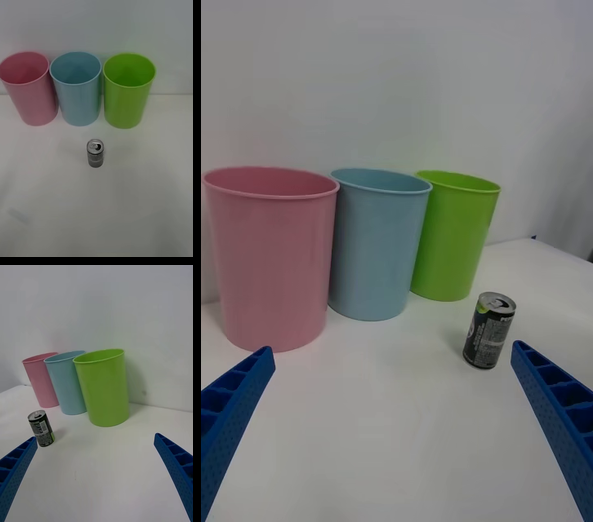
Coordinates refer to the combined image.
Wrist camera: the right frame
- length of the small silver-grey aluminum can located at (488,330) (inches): 4.4
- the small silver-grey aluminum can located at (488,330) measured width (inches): 1.9
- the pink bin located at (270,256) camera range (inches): 14.7
